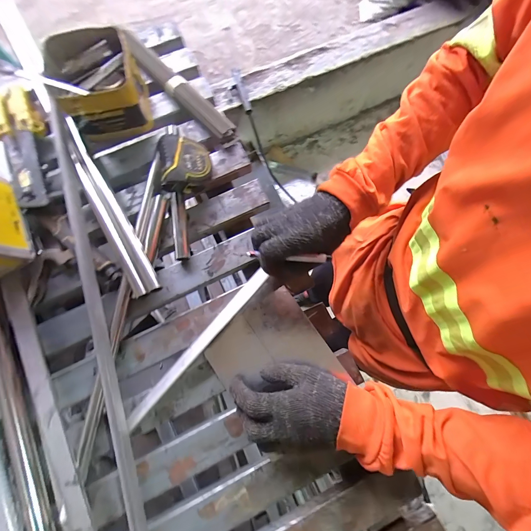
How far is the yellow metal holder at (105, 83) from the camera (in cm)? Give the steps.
Edge pixels: (72, 29), (119, 140)
Real size ≈ 19.3 cm
Size in the image = √((119 − 72)² + (140 − 29)²) = 121 px
Focal length ≈ 270 px
Distance = focal length × real size / size in the image = 270 × 19.3 / 121 = 43.1 cm
